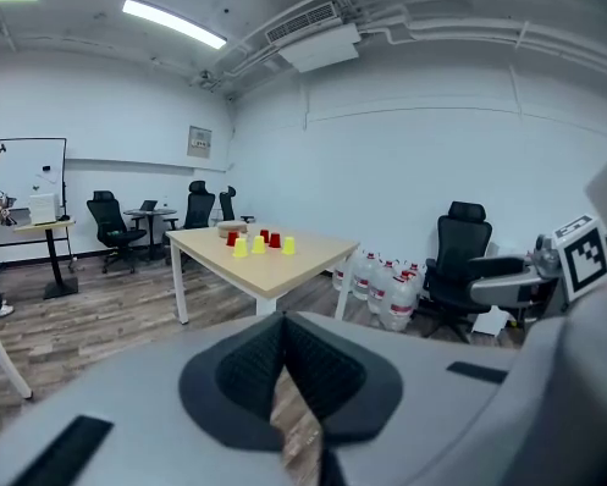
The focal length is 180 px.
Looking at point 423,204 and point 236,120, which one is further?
point 236,120

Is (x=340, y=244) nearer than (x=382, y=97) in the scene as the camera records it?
Yes

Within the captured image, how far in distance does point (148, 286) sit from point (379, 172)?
2839 millimetres

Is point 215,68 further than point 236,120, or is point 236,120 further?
point 236,120

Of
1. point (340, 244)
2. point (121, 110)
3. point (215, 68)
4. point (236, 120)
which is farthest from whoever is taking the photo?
point (236, 120)

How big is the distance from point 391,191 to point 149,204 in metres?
3.17

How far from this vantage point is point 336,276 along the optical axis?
221.1cm

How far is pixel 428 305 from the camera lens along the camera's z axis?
1.89 m

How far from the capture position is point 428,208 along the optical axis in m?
1.73

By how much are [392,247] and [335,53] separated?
2370mm

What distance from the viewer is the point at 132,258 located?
2071 mm

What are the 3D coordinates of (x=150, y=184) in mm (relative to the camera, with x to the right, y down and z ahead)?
(-2433, -888, 2264)

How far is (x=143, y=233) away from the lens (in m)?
1.90

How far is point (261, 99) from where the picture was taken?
260.6 cm

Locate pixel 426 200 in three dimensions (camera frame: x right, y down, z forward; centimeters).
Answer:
(128.4, -40.3, 172.6)

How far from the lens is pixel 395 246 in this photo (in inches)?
78.48

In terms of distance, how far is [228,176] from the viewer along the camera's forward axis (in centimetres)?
336.4

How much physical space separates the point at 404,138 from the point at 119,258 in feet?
12.90

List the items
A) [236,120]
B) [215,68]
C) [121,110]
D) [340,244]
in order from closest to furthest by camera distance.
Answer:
[340,244] → [121,110] → [215,68] → [236,120]

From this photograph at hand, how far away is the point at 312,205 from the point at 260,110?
6.531ft

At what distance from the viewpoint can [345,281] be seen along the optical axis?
4.697 ft

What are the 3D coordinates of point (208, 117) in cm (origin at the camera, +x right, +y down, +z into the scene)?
(-173.1, -231.5, 266.1)

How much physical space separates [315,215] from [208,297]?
5.387ft
